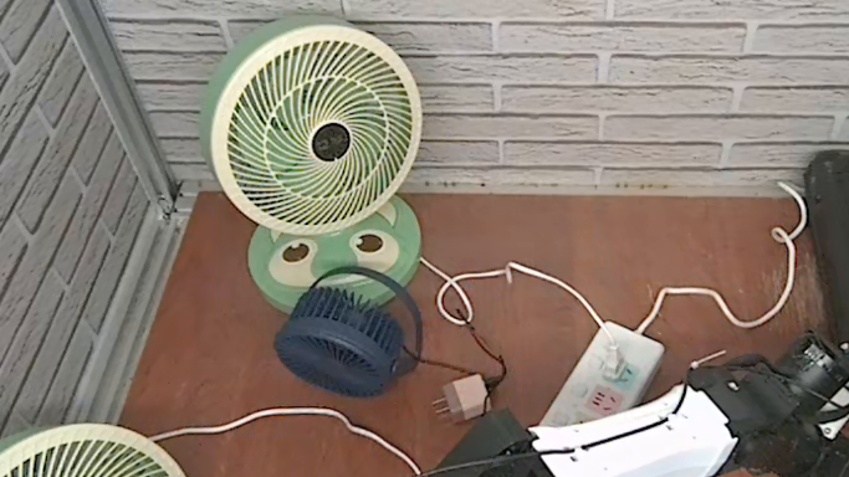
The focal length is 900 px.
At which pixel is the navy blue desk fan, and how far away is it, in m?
(338, 339), 0.929 m
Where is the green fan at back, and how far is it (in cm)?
(313, 122), 93.0 cm
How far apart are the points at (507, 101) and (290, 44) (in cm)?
32.8
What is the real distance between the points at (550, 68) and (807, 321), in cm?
44.2
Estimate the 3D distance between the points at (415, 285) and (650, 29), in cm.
42.4
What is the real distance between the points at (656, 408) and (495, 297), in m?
0.460
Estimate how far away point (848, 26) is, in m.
1.070
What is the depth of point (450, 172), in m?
1.246
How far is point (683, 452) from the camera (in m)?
0.663
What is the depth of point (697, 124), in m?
1.184
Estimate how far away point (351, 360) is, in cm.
94.5
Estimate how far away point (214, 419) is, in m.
1.004
